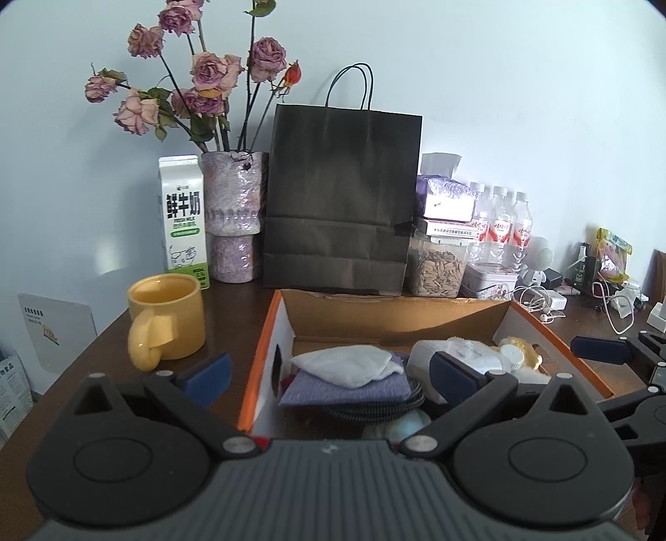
Is the dark desk at <233, 316> set back farther from the camera than the folded purple cloth at <349, 394>? (yes/no)
Yes

Looking at this photo, what's the depth of the black paper bag at <341, 200>?
52.1 cm

I'd like to know the distance between the folded purple cloth at <349, 394> and the spot at <410, 263>.
39.4 cm

What's the depth to the spot at <410, 263>?
56.9 cm

Guess how far the cardboard box at <267, 350> is from the lens.
26.2 cm

How far apart, point to point, are the yellow mug at <167, 318> and the black paper bag at <341, 200>?
34.2 cm

Tell me by how much the spot at <448, 241> is farther from the camera than the yellow mug at <167, 318>.
20.8 cm

From the viewpoint of this shot, is the white cloth at <348, 363> under 50 cm away? (yes/no)
Yes

